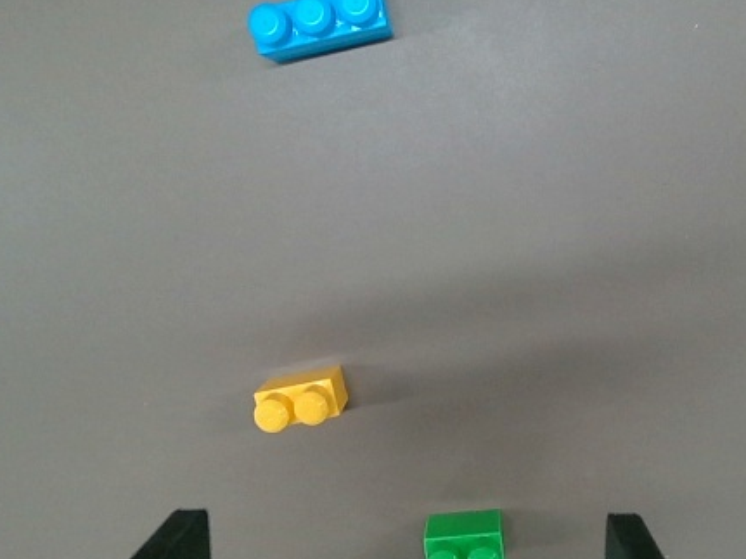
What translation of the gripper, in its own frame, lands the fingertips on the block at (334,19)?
Left: 0.073 m / up: 0.212 m / forward: 0.320 m.

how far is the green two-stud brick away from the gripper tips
Approx. 0.400 m.

